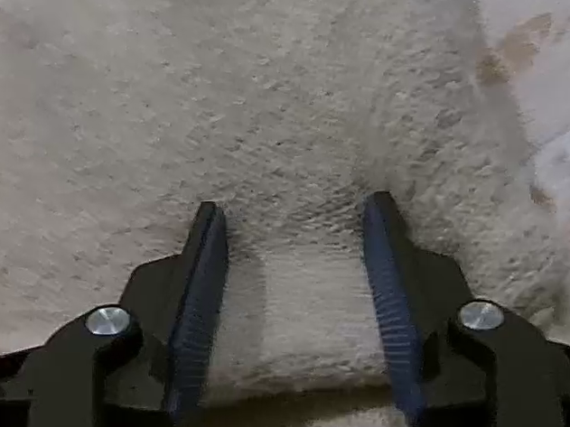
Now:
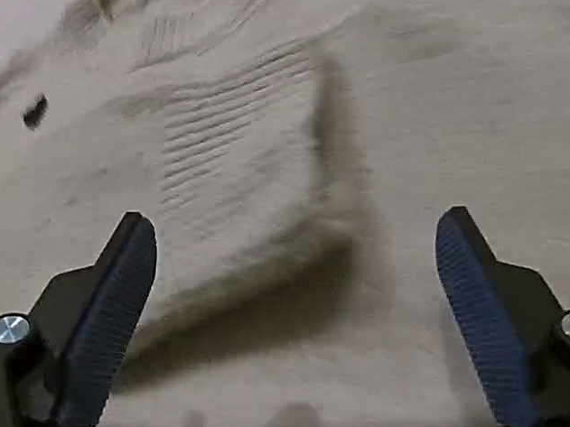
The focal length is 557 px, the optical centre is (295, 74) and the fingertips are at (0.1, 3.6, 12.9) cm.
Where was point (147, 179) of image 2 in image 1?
out of view
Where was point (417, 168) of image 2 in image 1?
out of view
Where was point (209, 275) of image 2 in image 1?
out of view
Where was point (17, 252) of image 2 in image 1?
out of view
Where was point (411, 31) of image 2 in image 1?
[20, 28]
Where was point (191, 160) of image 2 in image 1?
out of view
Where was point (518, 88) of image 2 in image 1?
[94, 81]
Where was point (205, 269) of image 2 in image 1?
out of view
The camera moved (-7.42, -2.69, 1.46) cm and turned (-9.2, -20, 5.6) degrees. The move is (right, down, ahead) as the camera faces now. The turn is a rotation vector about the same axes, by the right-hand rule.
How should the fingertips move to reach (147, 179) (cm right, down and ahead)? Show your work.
Same point in image 1: out of view, so can't triangulate
Depth by eye: about 21.2 cm
Right of the camera: about -5.9 cm
Down from the camera: about 4.1 cm
From the fingertips = (right, down, depth) - fingertips = (-5.9, 4.1, 21.2) - (0.1, 3.6, 12.9) = (-6.0, 0.5, 8.3) cm
If I closed now, would that point be between the fingertips? no
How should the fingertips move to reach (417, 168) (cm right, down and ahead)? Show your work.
Same point in image 1: out of view, so can't triangulate
Depth by eye: about 16.7 cm
Right of the camera: about 3.8 cm
Down from the camera: about 2.9 cm
From the fingertips = (right, down, depth) - fingertips = (3.8, 2.9, 16.7) - (0.1, 3.6, 12.9) = (3.7, -0.7, 3.8) cm
If I closed now, would that point be between the fingertips? no
